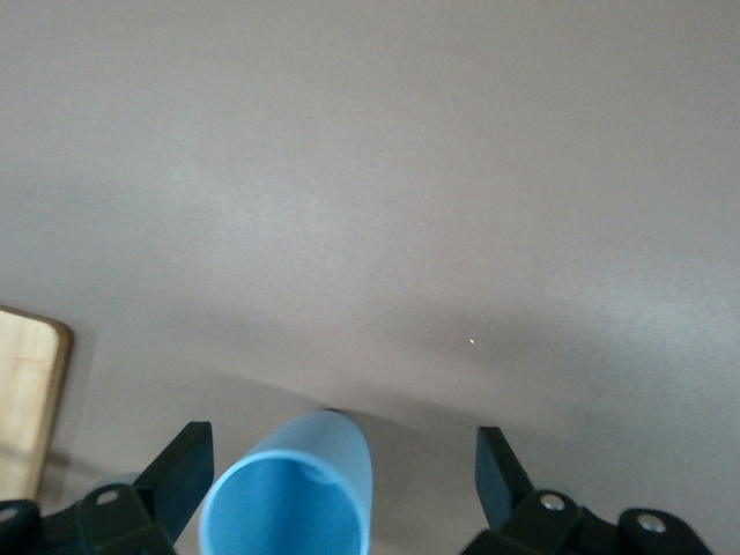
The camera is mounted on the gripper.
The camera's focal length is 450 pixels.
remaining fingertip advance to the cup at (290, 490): 4.4 in
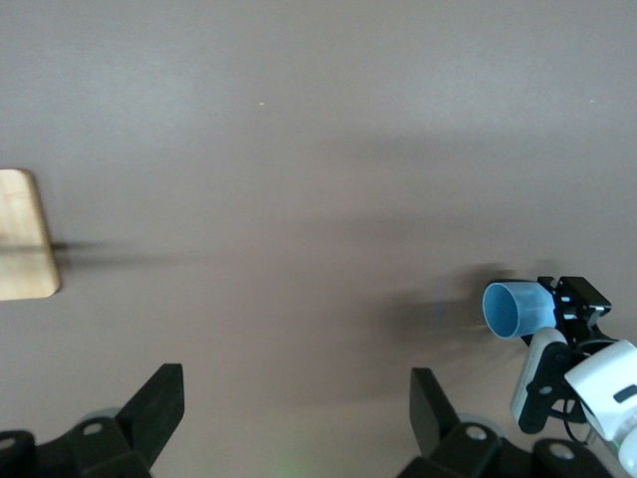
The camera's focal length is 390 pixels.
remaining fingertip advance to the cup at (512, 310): 13.2 in
